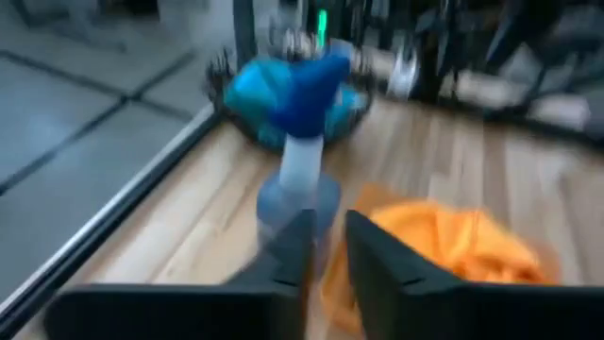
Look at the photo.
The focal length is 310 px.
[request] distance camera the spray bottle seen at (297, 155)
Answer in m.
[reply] 0.27 m
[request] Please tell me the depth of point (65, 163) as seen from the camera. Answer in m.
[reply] 1.68 m
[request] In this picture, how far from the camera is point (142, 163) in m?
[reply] 1.72 m
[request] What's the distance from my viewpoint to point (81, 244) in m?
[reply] 0.41 m
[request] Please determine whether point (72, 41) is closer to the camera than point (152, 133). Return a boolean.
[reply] False
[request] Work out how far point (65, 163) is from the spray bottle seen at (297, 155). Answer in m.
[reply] 1.94 m
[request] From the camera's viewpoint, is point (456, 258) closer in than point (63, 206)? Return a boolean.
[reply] True
